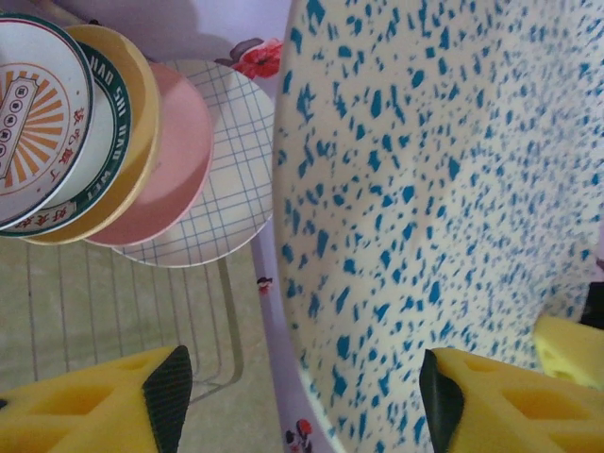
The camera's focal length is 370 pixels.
Give me the side offset to the yellow plate at pixel <108, 41>, measured from the fingertips.
176mm to the left.
Looking at the image, how far left or right of the fingertips is the white plate at pixel <233, 207>?
86mm to the left.
Using the camera on my hand, how far up or down is the yellow plate at pixel <108, 41> from where I point?
57mm up.
fingertips—the dish rack at pixel <80, 307> distance?
406mm.
what's the forward distance to the yellow plate at pixel <108, 41> from the fingertips along the gripper's pointing direction
285mm.
What's the remaining forward stroke to the white plate at pixel <233, 207>?
314mm.
